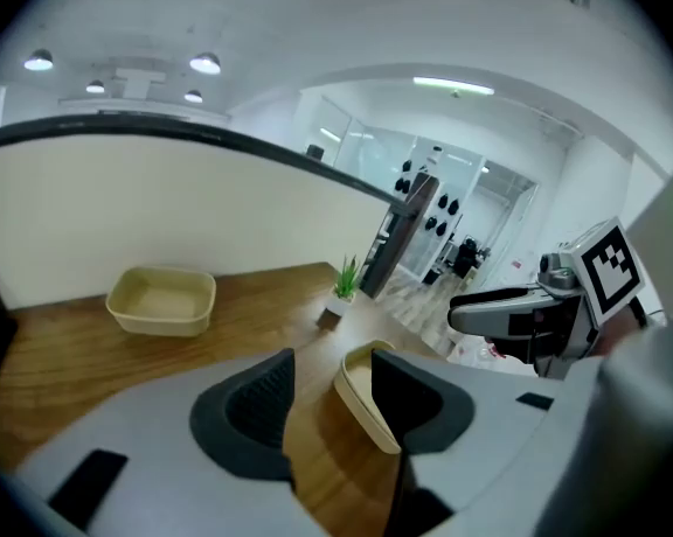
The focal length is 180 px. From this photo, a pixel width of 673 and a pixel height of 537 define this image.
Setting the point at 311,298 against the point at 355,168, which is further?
the point at 355,168

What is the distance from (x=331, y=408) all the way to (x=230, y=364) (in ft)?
0.68

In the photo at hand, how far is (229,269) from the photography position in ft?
1.13

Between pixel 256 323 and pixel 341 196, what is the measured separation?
0.38m

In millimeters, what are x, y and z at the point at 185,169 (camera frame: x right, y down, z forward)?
(-230, -150, 195)

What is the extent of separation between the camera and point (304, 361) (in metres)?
0.26

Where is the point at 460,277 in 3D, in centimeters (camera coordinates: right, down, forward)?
(311.1, 23.1, 391.1)

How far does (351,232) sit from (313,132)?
3180 millimetres

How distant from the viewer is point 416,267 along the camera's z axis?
3.04m

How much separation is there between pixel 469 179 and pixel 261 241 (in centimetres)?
320.2

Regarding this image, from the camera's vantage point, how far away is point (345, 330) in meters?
0.35

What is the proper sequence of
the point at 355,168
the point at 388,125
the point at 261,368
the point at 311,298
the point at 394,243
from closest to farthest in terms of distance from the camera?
1. the point at 261,368
2. the point at 311,298
3. the point at 394,243
4. the point at 388,125
5. the point at 355,168

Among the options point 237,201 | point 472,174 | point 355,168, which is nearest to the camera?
point 237,201

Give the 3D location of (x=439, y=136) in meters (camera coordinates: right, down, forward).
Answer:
(1.740, -2.198, 2.274)

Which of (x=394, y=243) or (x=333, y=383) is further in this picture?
(x=394, y=243)

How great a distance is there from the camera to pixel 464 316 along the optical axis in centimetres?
14.7

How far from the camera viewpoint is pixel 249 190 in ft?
0.95

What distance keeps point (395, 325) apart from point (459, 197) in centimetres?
292.5

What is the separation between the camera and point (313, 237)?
0.48 meters

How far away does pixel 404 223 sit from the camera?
1.11 meters

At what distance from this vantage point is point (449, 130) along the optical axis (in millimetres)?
2140

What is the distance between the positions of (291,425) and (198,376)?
0.608 feet

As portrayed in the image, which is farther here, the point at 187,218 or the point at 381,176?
the point at 381,176
